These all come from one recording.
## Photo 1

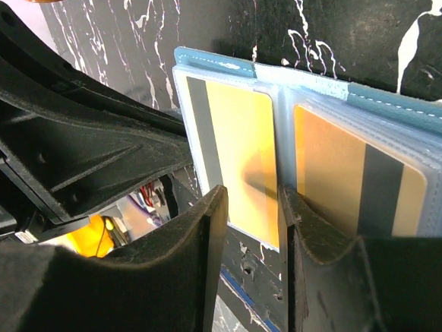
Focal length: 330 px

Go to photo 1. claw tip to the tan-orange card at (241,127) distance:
2.9 cm
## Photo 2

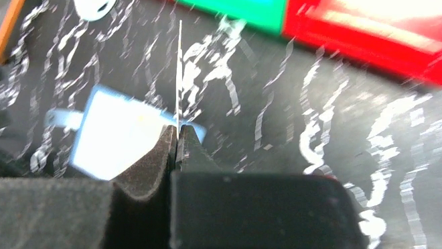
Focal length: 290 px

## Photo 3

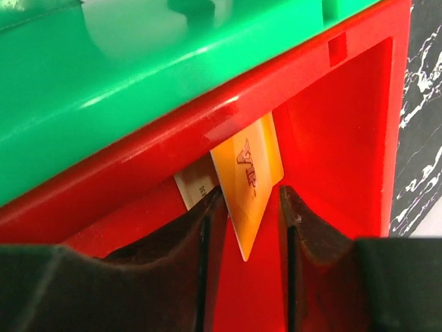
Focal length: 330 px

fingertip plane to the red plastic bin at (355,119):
1.0 cm
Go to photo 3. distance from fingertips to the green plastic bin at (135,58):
9.8 cm
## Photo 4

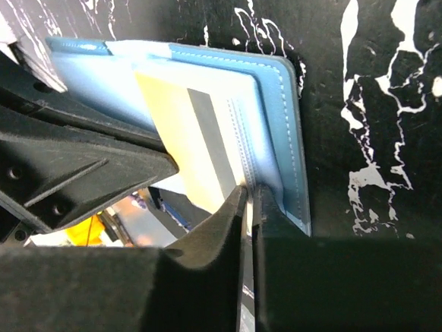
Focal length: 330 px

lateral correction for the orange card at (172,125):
3.7 cm left
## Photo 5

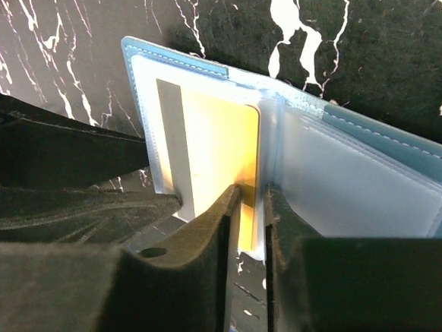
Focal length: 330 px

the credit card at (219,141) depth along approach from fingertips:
1.2 cm
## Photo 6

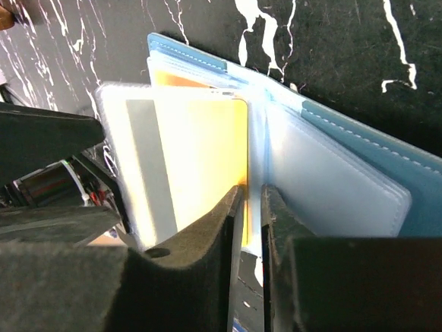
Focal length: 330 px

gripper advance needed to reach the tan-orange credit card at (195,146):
1.2 cm
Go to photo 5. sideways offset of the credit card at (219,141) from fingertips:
1.3 cm left
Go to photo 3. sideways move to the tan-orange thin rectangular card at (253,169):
0.1 cm right
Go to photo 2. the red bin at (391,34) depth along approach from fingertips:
7.3 cm
